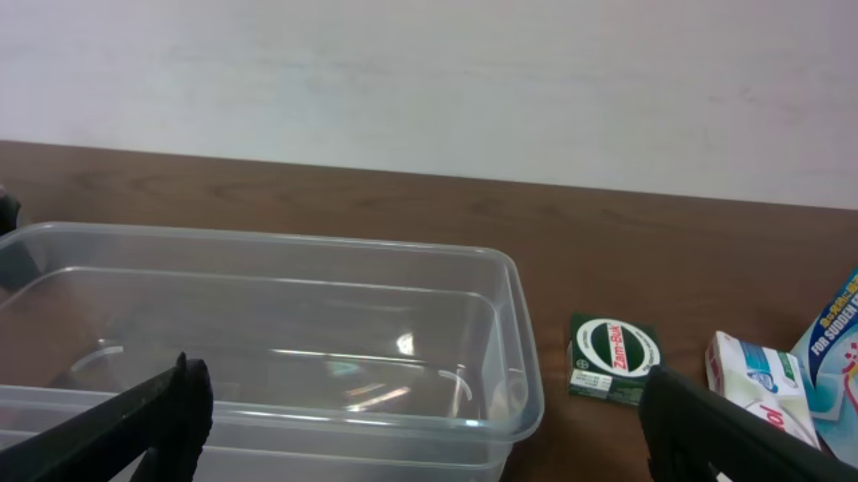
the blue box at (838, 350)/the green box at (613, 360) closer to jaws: The green box
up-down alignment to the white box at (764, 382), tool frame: Down by 12.4 centimetres
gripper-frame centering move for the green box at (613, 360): Right by 12.6 centimetres / down by 12.6 centimetres
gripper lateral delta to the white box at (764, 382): Right by 21.4 centimetres
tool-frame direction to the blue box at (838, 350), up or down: Down
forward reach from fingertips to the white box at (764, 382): 14.0 centimetres
